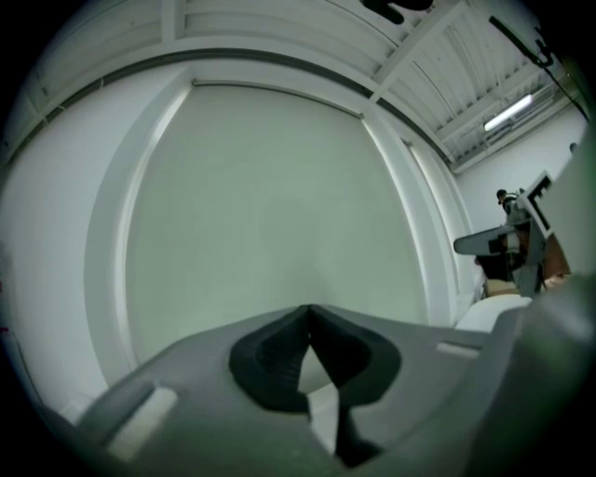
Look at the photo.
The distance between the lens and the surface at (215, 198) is four hundred fifty-six millimetres.
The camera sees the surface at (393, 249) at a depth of seven hundred ten millimetres.
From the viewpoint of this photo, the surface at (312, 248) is five hundred thirty millimetres away.
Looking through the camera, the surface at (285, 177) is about five hundred eighty-seven millimetres away.
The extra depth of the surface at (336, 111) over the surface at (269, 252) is five hundred eighty millimetres.
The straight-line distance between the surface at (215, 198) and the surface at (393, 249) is eight hundred ninety-five millimetres.
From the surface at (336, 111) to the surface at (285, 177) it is one thousand one hundred twenty-three millimetres.
